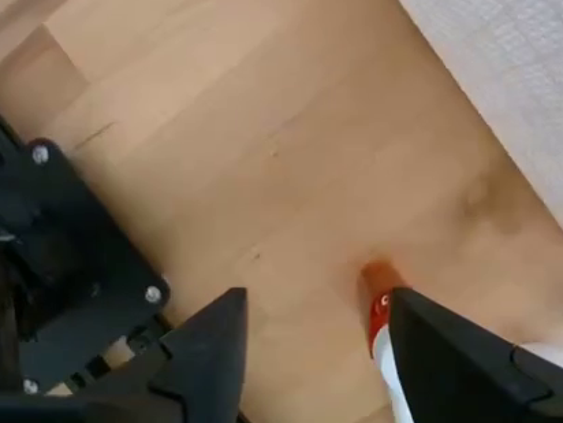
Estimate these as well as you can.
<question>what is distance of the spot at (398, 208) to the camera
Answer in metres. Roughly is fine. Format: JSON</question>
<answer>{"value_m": 0.28}</answer>
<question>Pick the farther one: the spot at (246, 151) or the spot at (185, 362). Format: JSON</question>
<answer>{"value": "spot at (246, 151)"}</answer>
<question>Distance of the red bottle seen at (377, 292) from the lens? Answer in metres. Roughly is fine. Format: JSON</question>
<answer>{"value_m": 0.26}</answer>
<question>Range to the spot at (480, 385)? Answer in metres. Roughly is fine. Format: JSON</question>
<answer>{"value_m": 0.06}</answer>
